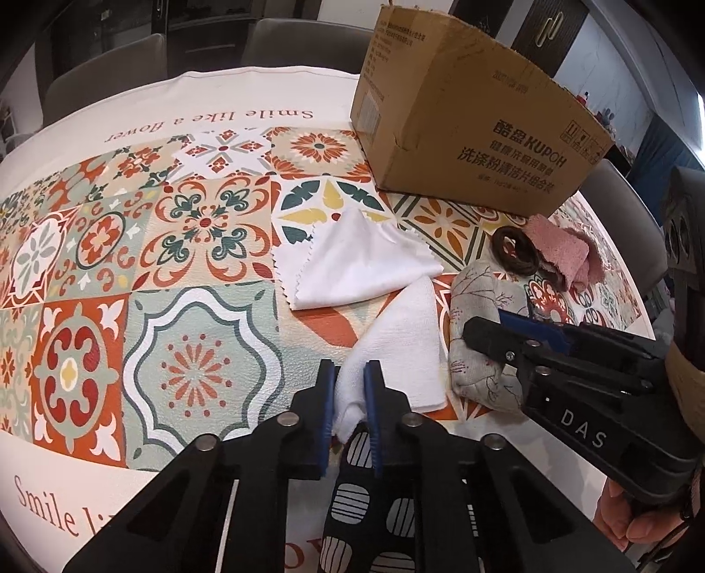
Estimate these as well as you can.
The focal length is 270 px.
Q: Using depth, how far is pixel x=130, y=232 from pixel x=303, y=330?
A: About 146mm
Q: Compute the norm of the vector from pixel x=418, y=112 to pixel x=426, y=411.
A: About 180mm
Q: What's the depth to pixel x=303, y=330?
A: About 140mm
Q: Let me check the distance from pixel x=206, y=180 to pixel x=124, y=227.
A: About 75mm
